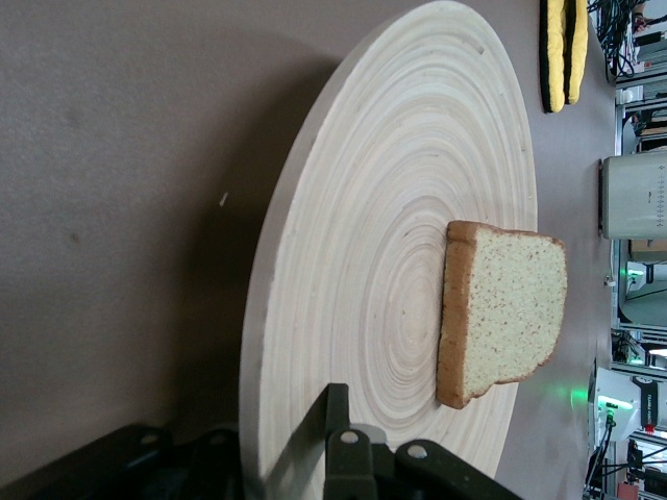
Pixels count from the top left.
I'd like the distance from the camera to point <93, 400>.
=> 108 millimeters from the camera.
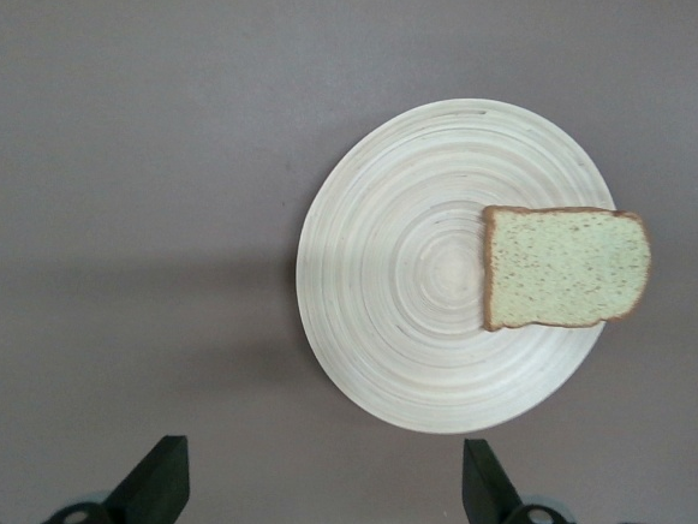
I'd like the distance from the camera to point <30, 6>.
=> 354 millimeters from the camera.
